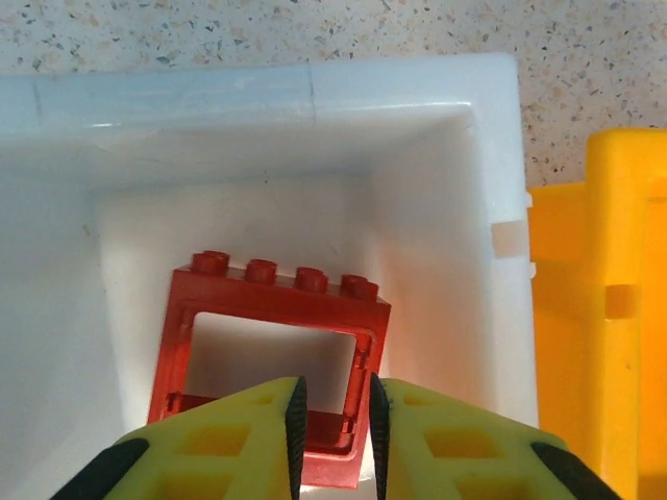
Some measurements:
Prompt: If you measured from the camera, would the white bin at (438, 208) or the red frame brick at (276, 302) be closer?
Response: The white bin

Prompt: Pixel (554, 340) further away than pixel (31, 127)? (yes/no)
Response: Yes

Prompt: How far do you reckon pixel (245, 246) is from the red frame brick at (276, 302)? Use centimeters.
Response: 3.8 cm

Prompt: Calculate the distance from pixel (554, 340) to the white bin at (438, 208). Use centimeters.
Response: 4.1 cm

